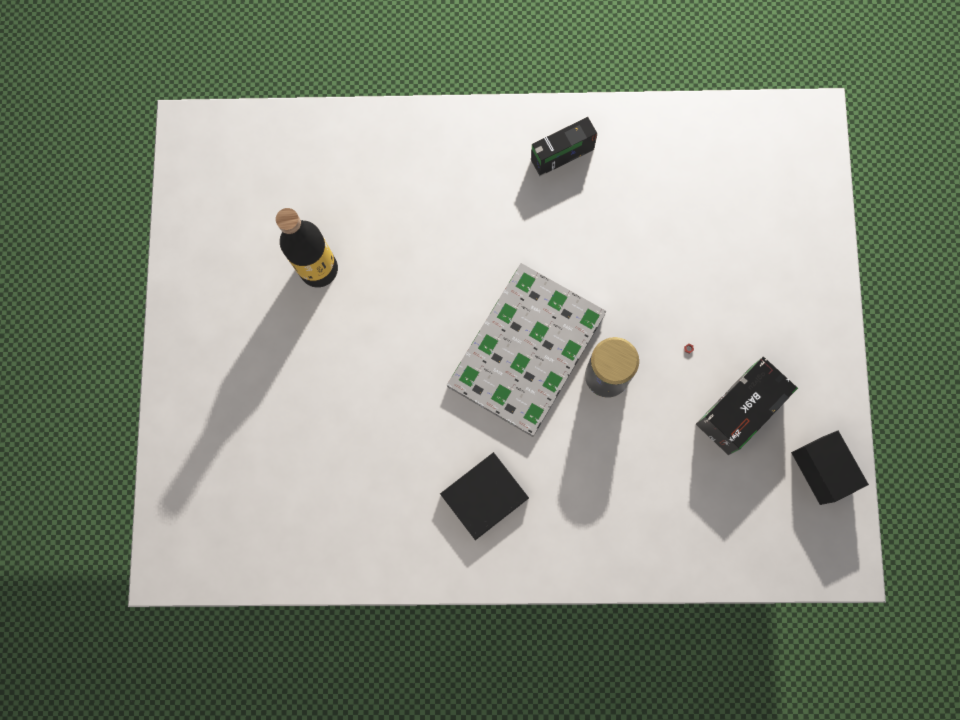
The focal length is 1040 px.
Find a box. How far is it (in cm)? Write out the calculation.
Pixel: (563, 146)
Edges: (532, 161), (595, 130)
Size in the image = √((595 − 532)² + (161 − 130)²) = 70 px
True size ≈ 10.4 cm
Distance from the camera = focal length × true size / size in the image = 1040 × 10.4 / 70 = 154.5 cm
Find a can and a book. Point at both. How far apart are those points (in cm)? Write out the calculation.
Can: pixel (611, 367), depth ≈ 141.3 cm
Book: pixel (526, 349), depth ≈ 152.3 cm
Offset across the image ≈ 11.4 cm
Depth offset = 152.3 − 141.3 = 11.0 cm
Straight-line distance = √(offset across the image² + depth offset²) = √(11.4² + 11.0²) = 15.8 cm
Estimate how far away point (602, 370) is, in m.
1.412
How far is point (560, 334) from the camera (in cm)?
152.6
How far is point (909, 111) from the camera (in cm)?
248.0
